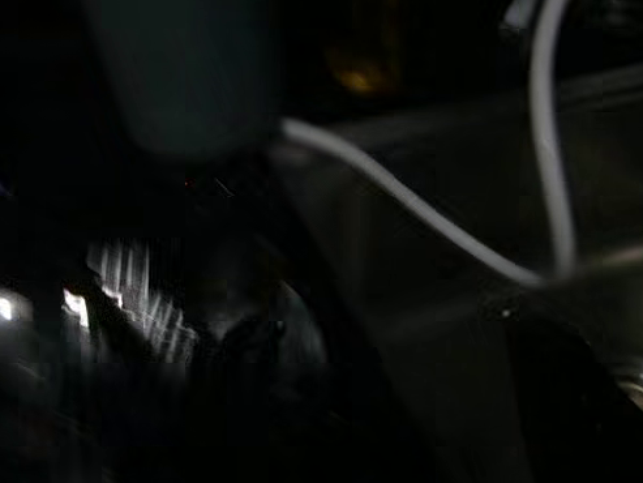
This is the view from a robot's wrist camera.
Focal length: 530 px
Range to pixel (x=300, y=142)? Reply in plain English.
The estimated depth of pixel (x=300, y=142) from the camera is 38.0 centimeters.
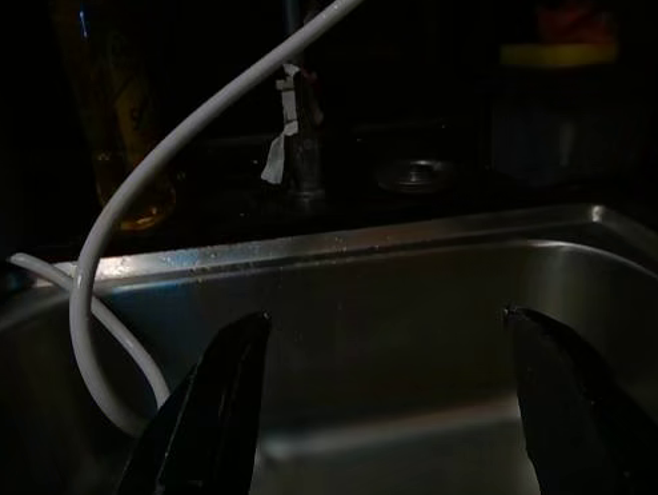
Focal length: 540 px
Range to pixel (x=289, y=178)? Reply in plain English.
The estimated depth of pixel (x=289, y=178) from the camera is 47.5 centimeters.
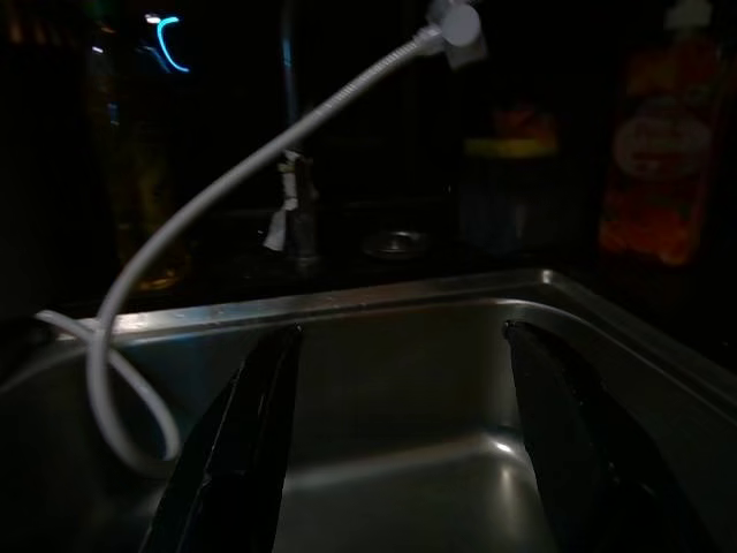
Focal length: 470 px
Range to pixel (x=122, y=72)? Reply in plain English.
The estimated depth of pixel (x=122, y=72) from the camera is 39.8 centimeters.
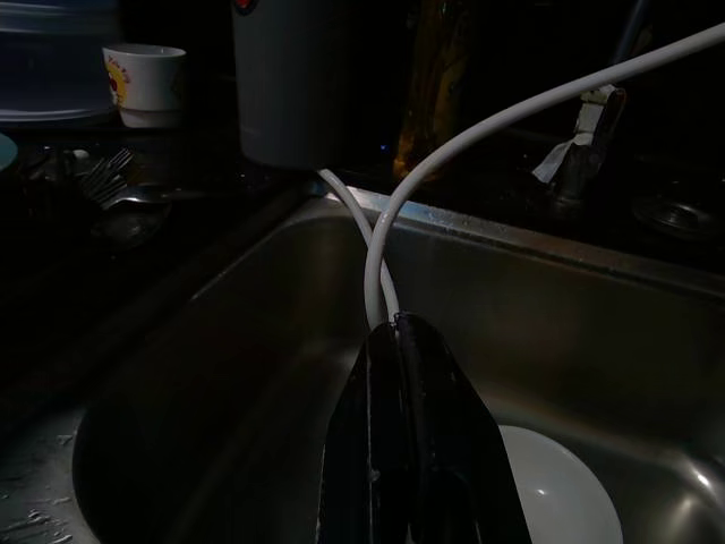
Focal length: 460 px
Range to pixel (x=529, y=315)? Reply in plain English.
The estimated depth of pixel (x=529, y=315) from the camera is 44.4 centimeters.
